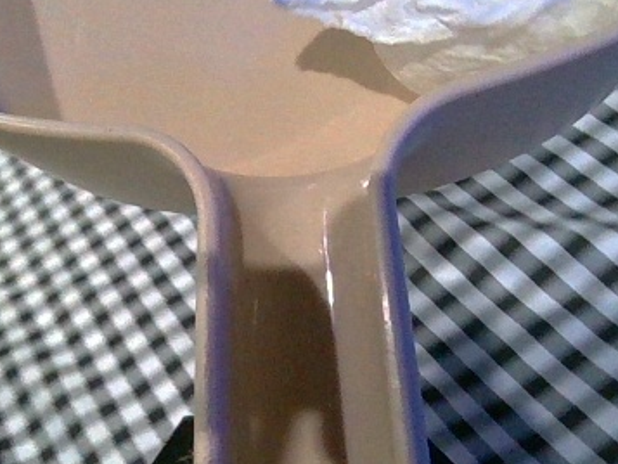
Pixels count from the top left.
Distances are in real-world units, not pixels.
how far apart the point at x=63, y=63 and the point at x=428, y=128
A rough figure will do. -> 13 cm
how far apart the point at x=175, y=338 and the point at x=51, y=141
A rough figure will do. -> 29 cm
how far apart the point at x=201, y=378 and the point at x=40, y=397
A rough figure will do. -> 33 cm
What's the depth of the point at x=572, y=108 in this frame? A rough figure will do. -> 11 cm
